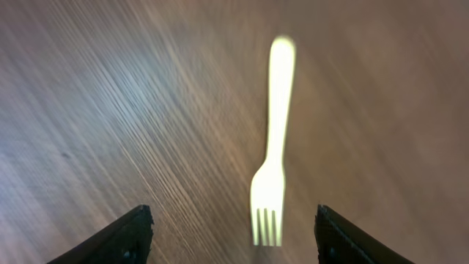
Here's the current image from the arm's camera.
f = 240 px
With respect to the fingers, the white fork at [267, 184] is located on the right.
The forward offset of the white fork from the gripper's fingertips along the gripper's axis is 2.7 inches.
